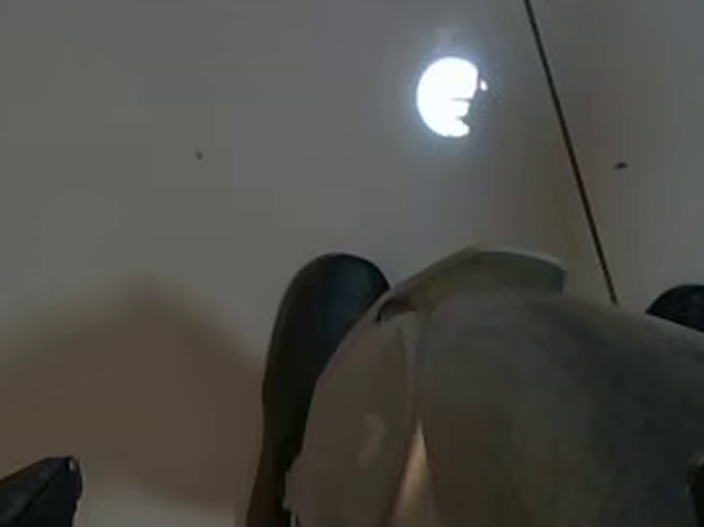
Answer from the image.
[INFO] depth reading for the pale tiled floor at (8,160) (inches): 23
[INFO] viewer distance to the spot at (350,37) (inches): 24
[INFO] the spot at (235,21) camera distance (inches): 24
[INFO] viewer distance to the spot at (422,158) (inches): 24
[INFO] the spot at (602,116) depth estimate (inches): 25
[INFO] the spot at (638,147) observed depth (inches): 25
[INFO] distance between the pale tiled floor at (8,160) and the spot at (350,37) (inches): 8
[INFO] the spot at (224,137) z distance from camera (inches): 24
